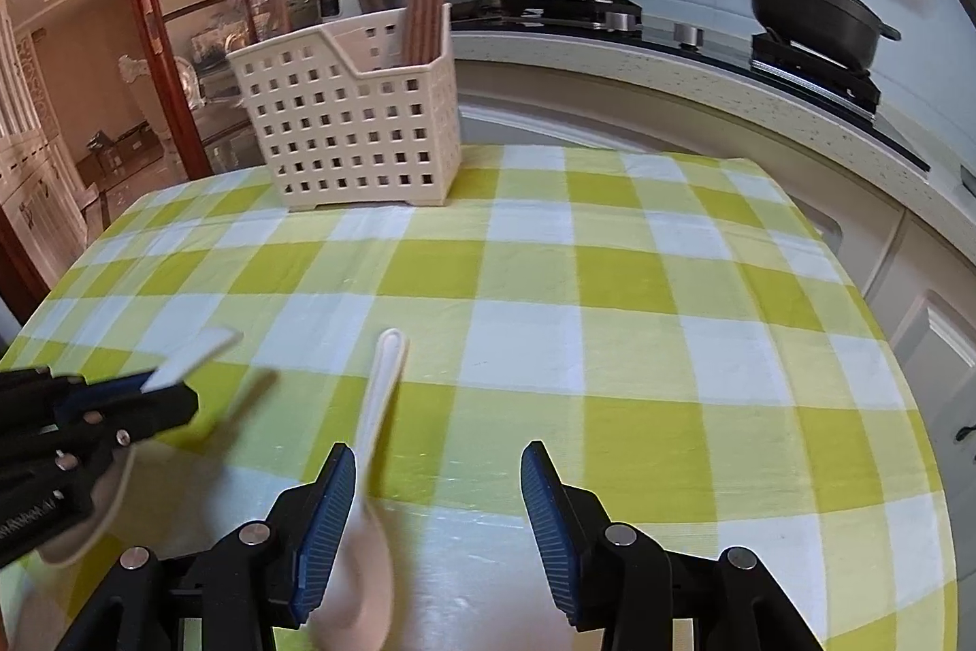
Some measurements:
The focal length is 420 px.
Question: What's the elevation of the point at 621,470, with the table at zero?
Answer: 0.0 centimetres

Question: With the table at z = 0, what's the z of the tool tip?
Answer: 3.0 centimetres

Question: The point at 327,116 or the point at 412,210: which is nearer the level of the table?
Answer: The point at 412,210

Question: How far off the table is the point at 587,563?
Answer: 6.7 centimetres

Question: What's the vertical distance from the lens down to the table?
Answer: 15.1 centimetres

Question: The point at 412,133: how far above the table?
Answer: 6.0 centimetres

